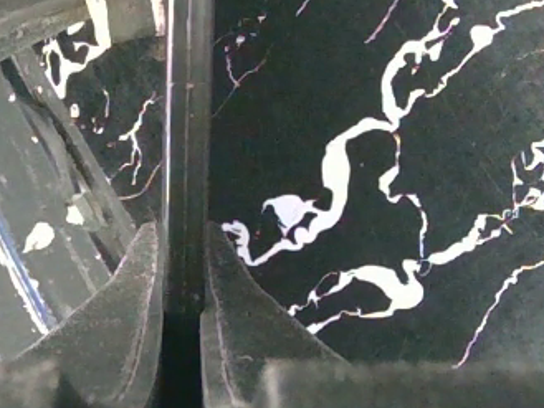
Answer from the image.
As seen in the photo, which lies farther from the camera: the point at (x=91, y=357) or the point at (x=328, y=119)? The point at (x=328, y=119).
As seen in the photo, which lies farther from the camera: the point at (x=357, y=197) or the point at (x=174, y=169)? The point at (x=357, y=197).
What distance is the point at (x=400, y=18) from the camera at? About 9.5 inches.
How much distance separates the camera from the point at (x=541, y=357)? About 9.5 inches.
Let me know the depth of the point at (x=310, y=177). About 10.8 inches.
